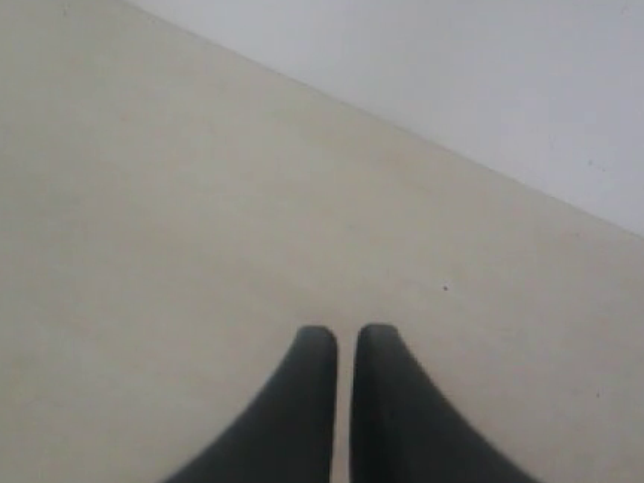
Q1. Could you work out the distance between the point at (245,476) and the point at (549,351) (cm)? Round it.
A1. Somewhere around 40 centimetres.

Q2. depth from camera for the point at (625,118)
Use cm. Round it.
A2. I'd estimate 58 centimetres.

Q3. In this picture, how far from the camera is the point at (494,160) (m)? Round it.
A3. It's 0.63 metres away.

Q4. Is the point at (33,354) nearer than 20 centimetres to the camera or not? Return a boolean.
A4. false

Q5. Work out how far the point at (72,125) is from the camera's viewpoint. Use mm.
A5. It's 488 millimetres away.

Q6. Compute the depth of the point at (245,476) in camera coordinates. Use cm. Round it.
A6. Roughly 7 centimetres from the viewpoint.

